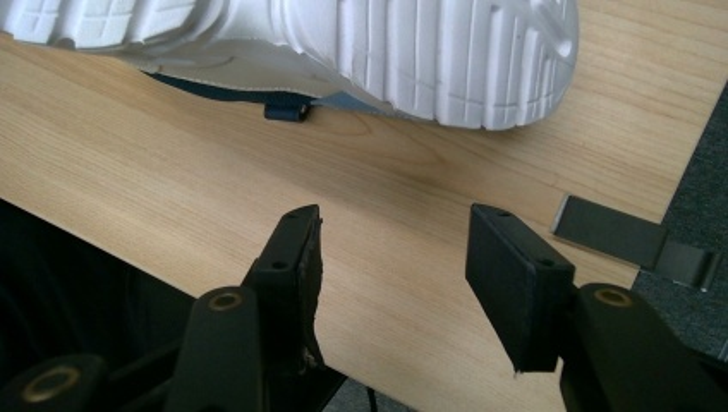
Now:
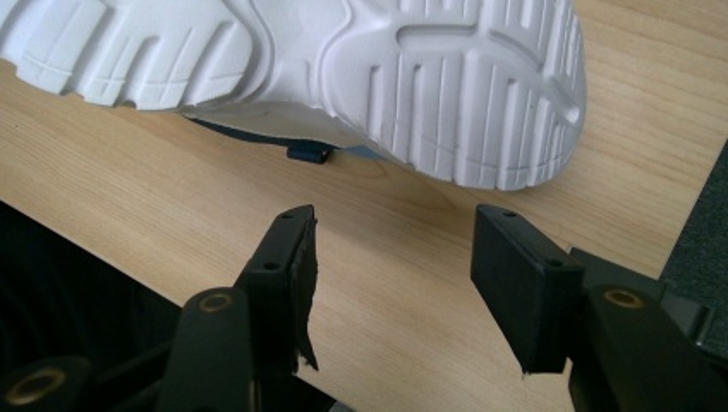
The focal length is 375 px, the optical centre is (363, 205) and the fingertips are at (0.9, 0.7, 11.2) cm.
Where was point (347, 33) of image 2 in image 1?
out of view
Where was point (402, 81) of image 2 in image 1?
[374, 9]
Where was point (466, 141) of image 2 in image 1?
[447, 76]
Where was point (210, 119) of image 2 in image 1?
[173, 73]
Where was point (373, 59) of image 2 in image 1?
out of view
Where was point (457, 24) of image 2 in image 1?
out of view
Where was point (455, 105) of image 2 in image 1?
[434, 36]
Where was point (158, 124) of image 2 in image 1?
[128, 92]
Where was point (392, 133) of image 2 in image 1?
[365, 67]
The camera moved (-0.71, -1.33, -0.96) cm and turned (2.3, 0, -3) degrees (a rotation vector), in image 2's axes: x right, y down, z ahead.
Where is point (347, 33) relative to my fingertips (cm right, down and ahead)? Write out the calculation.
In image 1: out of view, so can't triangulate
Estimated depth ~ 12.6 cm
Right of the camera = (x - centre x) * depth / focal length = (347 - 363) * 12.6 / 375 = -0.5 cm
Down from the camera = (y - centre y) * depth / focal length = (33 - 205) * 12.6 / 375 = -5.8 cm
From the fingertips = (right, down, depth) - fingertips = (-0.5, -5.8, 12.6) - (0.9, 0.7, 11.2) = (-1.4, -6.5, 1.4) cm
Between the fingers? no
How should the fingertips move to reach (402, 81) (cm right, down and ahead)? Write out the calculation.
In image 1: (374, 9)
Lens distortion: small
Corrected for the turn = (374, 9) rotated by (-2.3, 0, 3) degrees = (383, 29)
Disparity in y = 29 - 81 = -52 px
Pixels from centre = 29 - 205 = -176 px
Depth = (focal length * move down - pixels from centre * move ahead) / disparity = (375 * (-1.33) - (-176) * (-0.96)) / (-52) = (-498.75 - 168.96) / (-52) = -667.71 / (-52) = 12.8 cm
Right of the camera = (x - centre x) * depth / focal length = (402 - 363) * 12.8 / 375 = 1.3 cm
Down from the camera = (y - centre y) * depth / focal length = (81 - 205) * 12.8 / 375 = -4.2 cm
From the fingertips = (right, down, depth) - fingertips = (1.3, -4.2, 12.8) - (0.9, 0.7, 11.2) = (0.4, -4.9, 1.6) cm
Between the fingers? no
